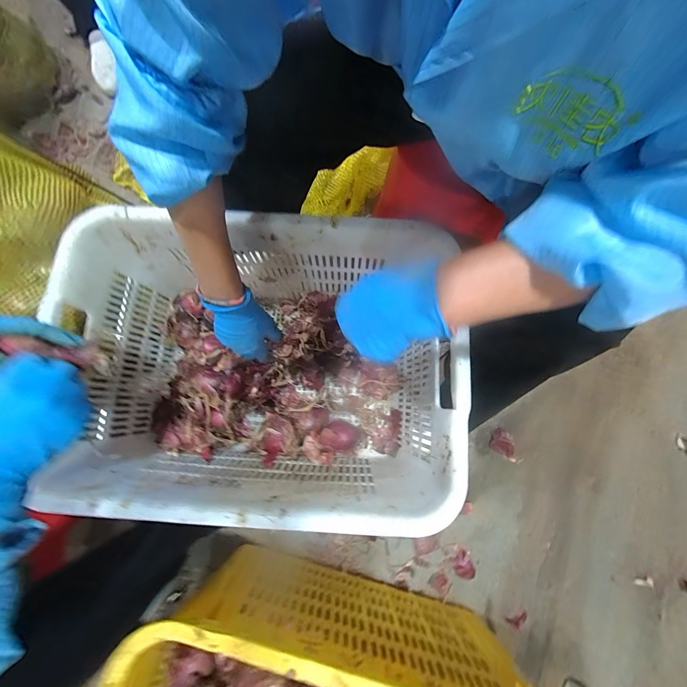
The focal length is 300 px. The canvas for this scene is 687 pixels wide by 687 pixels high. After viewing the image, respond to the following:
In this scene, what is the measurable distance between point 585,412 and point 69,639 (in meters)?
0.93

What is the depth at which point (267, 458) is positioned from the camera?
58.1 centimetres

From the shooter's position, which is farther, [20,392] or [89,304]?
[89,304]

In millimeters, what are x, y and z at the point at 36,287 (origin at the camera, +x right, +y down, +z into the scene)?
(-511, -93, 496)

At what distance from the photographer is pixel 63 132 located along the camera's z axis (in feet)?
2.92

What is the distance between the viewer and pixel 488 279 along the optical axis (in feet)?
0.73

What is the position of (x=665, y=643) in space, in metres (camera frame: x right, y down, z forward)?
(0.646, 0.602, 0.599)

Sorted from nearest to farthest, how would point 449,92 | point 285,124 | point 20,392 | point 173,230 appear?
point 449,92 → point 20,392 → point 285,124 → point 173,230

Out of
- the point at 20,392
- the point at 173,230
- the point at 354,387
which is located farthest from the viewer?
the point at 354,387

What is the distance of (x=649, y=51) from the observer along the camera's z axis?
0.518 feet

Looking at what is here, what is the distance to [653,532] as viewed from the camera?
648mm

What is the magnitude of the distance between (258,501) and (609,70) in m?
0.51

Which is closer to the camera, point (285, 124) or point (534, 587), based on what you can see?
point (285, 124)

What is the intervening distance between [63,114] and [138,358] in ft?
3.00

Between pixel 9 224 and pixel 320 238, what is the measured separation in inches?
18.86

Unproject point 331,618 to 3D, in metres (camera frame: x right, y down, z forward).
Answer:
(-0.018, 0.416, 0.451)

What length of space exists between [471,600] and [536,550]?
0.573 ft

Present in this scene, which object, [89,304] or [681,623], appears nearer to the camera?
[89,304]

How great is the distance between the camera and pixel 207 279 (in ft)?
1.19

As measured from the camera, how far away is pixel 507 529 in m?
0.64

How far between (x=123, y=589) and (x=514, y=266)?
54.0 cm

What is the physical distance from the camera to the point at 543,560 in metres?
0.63

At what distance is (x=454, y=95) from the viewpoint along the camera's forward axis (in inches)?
7.84
